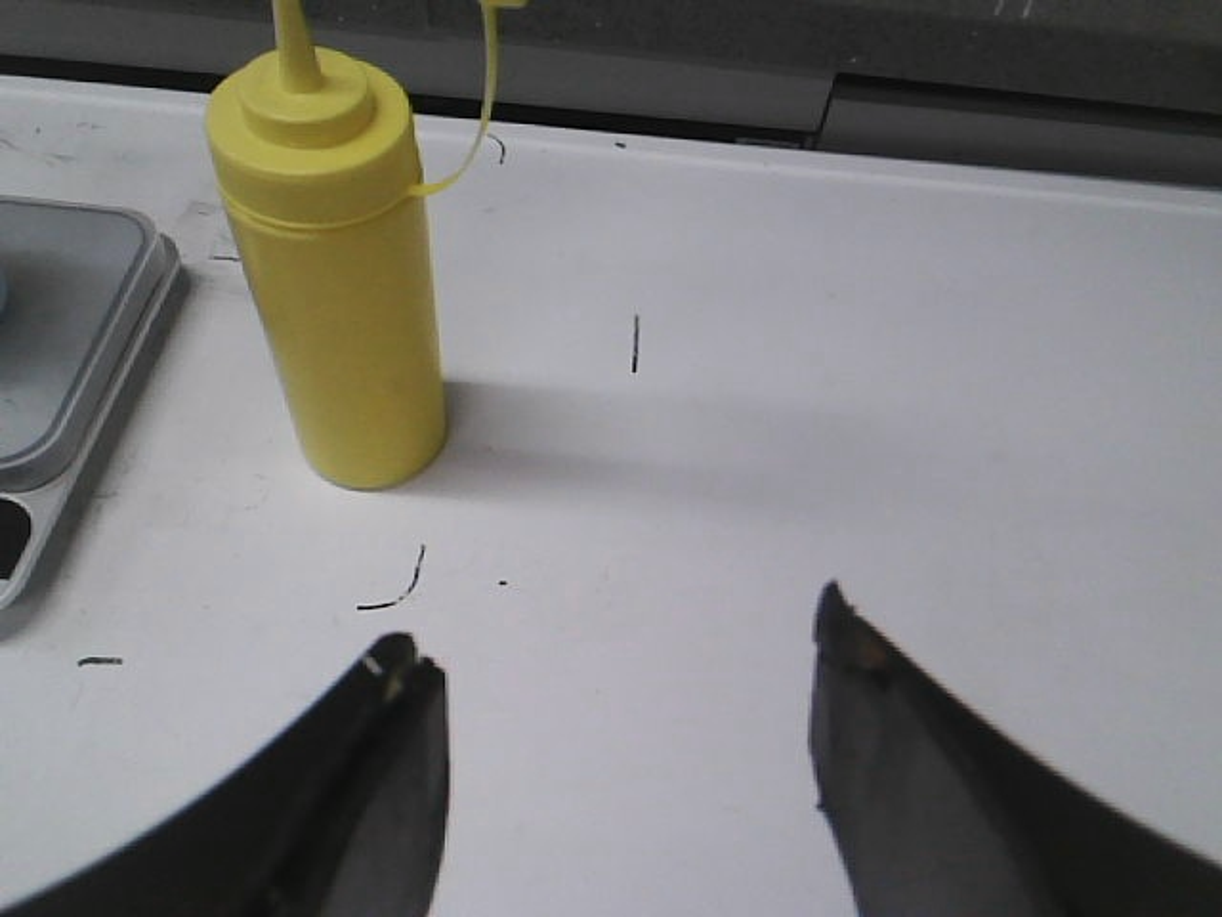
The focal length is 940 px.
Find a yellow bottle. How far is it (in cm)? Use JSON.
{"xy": [312, 134], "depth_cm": 27.1}
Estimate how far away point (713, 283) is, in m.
0.493
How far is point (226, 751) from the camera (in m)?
0.330
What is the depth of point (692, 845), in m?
0.324
